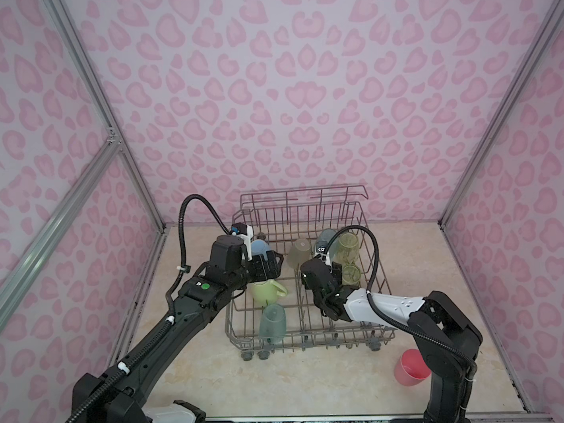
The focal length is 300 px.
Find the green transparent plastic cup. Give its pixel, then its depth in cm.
(348, 250), 100.5 cm
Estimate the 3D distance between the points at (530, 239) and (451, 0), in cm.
66.0
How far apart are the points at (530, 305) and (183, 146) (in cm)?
116.2
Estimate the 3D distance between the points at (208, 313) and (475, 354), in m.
0.48
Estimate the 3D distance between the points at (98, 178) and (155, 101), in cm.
28.5
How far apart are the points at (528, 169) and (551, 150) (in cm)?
7.7
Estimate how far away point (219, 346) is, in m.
0.91
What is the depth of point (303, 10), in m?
0.74
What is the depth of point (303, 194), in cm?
115.4
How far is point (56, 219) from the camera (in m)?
0.69
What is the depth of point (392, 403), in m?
0.82
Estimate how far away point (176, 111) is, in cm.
91.3
